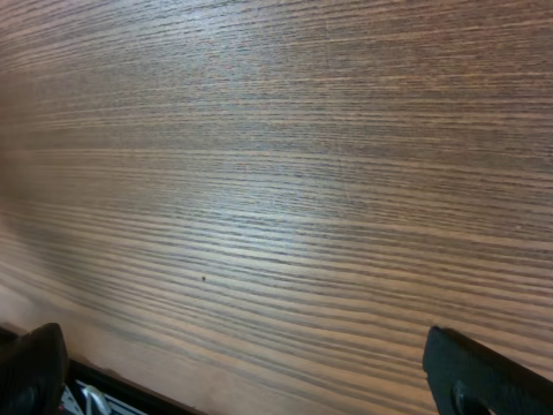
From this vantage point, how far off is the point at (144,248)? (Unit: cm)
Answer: 26.2 cm
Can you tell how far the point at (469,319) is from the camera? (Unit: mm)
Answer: 175 mm
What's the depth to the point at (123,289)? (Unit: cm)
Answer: 30.4 cm
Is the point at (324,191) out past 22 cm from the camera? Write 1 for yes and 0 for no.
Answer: 0
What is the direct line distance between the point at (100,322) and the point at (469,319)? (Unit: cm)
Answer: 32.0 cm
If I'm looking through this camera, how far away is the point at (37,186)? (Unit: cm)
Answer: 28.9 cm
